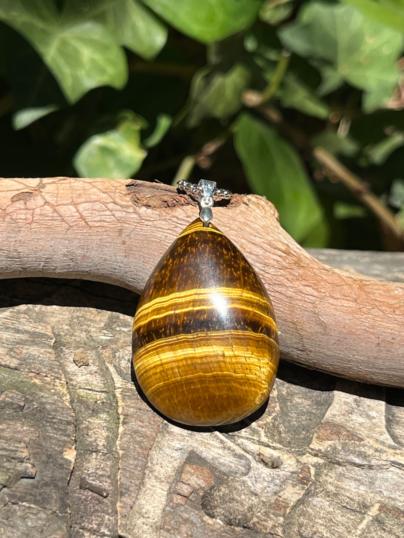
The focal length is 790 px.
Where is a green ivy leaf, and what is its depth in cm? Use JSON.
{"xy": [277, 175], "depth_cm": 24.6}
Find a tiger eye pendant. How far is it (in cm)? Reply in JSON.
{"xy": [205, 329], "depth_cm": 16.9}
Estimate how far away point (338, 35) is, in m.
0.26
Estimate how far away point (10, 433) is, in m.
0.17
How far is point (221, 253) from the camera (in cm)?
17.6
